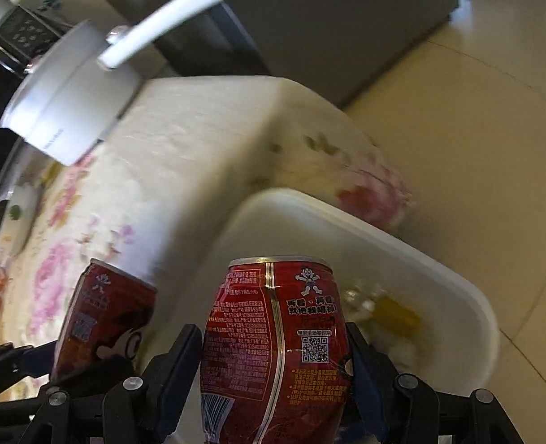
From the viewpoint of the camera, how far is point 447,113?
1.547 ft

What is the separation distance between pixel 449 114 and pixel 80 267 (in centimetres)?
68.0

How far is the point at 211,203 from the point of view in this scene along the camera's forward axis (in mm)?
197

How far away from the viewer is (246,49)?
1.233ft

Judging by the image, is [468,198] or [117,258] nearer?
[117,258]

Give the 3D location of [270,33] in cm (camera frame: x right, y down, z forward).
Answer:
(-0.3, -29.7, 35.9)

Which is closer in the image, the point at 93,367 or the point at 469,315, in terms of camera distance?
the point at 93,367

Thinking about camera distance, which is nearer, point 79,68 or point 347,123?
point 347,123

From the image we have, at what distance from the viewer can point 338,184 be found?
257 millimetres

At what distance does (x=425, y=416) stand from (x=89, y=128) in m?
0.475

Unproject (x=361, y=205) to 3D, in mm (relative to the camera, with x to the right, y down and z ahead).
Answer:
(92, -19, 277)

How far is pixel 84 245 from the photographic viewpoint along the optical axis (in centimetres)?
24.4

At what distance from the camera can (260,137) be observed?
0.201 m

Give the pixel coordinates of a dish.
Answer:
(19, 217)

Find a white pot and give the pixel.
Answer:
(72, 99)

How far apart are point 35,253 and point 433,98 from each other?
851mm

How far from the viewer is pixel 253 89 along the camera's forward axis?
22.2cm

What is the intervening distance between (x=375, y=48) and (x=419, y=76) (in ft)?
0.456

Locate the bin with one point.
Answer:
(450,316)

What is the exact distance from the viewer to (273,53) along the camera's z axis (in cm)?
38.4
